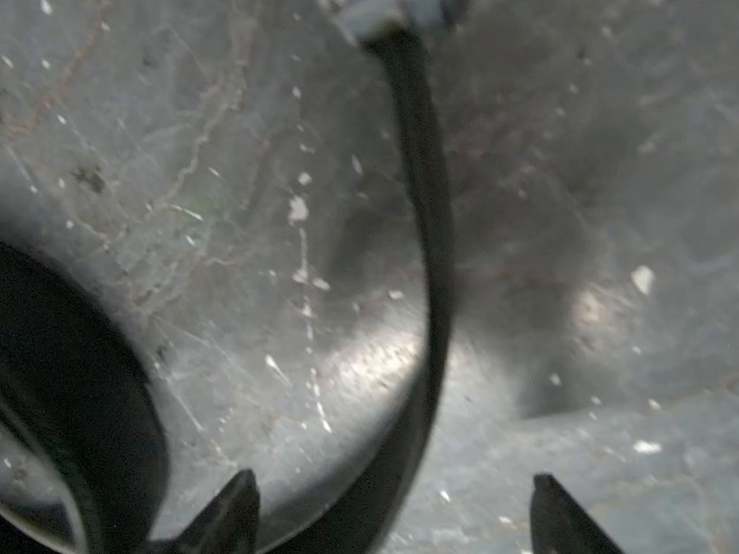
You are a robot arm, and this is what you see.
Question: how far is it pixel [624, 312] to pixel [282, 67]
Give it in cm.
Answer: about 10 centimetres

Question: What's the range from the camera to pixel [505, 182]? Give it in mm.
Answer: about 87 millimetres

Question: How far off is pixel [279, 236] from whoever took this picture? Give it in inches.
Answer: about 4 inches

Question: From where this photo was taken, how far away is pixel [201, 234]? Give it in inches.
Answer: about 4 inches

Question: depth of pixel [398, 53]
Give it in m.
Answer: about 0.08 metres

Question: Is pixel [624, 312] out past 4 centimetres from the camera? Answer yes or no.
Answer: yes

